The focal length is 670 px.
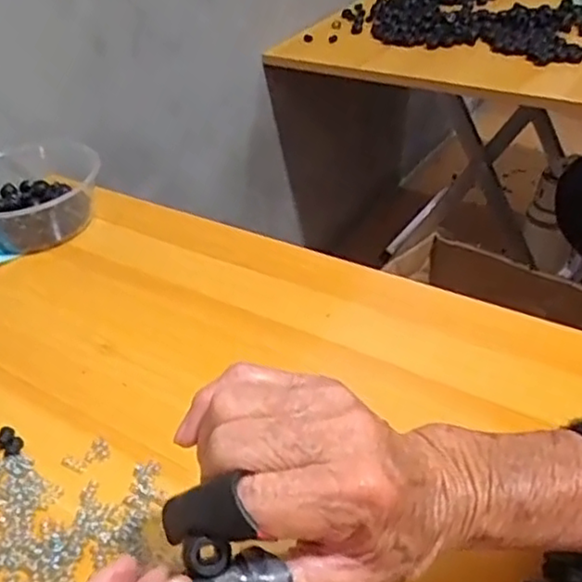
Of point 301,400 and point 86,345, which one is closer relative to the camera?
point 301,400

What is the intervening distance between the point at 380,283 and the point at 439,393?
120 mm

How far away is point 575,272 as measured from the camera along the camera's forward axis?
1.224 meters

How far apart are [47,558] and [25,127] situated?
45.4 cm

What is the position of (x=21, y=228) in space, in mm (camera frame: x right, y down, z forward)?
(-258, -60, 628)

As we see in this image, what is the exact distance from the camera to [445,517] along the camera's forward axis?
277 millimetres

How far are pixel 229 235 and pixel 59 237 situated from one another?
0.167m

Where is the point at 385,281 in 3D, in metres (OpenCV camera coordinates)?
(0.076, -0.008, 0.548)

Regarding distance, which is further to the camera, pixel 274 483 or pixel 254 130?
pixel 254 130

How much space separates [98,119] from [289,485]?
0.652 m

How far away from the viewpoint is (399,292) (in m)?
0.536

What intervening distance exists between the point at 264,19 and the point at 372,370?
0.948 meters

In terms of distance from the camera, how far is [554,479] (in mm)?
301

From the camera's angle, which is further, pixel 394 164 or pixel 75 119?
pixel 394 164

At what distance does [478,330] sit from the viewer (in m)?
0.499

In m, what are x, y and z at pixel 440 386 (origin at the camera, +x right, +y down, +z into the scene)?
(0.101, 0.065, 0.460)

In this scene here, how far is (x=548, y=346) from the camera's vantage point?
1.622ft

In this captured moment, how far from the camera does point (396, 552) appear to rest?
25.5cm

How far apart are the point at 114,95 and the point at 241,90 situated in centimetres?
23.2

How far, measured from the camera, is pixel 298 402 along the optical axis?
0.860 feet

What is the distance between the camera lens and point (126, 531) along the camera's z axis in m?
0.378

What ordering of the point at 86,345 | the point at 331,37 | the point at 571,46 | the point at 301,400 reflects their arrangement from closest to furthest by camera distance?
the point at 301,400 < the point at 86,345 < the point at 571,46 < the point at 331,37

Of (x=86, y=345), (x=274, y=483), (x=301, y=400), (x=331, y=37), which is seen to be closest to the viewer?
(x=274, y=483)
